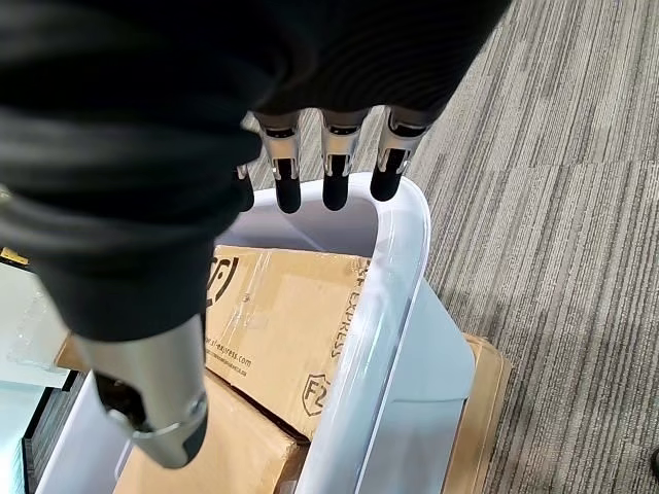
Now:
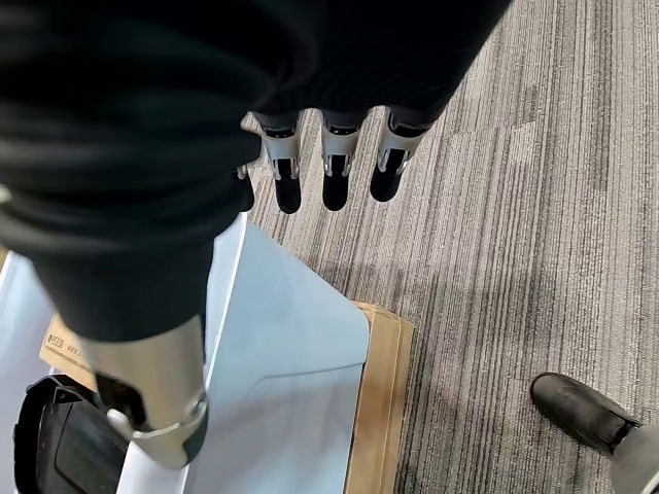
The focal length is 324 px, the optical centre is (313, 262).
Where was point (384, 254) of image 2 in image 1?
[482, 283]
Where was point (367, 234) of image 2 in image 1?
[462, 259]
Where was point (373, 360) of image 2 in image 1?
[474, 397]
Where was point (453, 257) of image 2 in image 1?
[567, 297]
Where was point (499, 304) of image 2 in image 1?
[622, 356]
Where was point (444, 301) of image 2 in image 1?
[552, 343]
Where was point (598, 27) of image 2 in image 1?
out of view
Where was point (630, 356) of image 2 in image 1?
out of view
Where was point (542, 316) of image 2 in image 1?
out of view
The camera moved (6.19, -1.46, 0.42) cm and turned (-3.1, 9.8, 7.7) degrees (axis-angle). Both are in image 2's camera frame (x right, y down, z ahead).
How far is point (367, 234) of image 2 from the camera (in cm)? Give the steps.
Same point in image 1: (462, 259)
Lens distortion: small
Without the rotation = (462, 259) rotated by (3.1, -9.8, -7.7) degrees = (397, 227)
Disparity in x = 397 - 367 = 30 px
Pixels from centre = 397 - 313 = 84 px
Depth = (focal length * move right - pixels from centre * move ahead) / disparity = (324 * 6.19 - 84 * 0.42) / 30 = (2005.56 - 35.28) / 30 = 1970.28 / 30 = 65.7 cm
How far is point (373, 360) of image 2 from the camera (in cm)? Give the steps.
Same point in image 1: (474, 397)
Lens distortion: small
Without the rotation = (474, 397) rotated by (3.1, -9.8, -7.7) degrees = (421, 351)
Disparity in x = 421 - 373 = 48 px
Pixels from centre = 421 - 313 = 108 px
Depth = (focal length * move right - pixels from centre * move ahead) / disparity = (324 * 6.19 - 108 * 0.42) / 48 = (2005.56 - 45.36) / 48 = 1960.2 / 48 = 40.8 cm
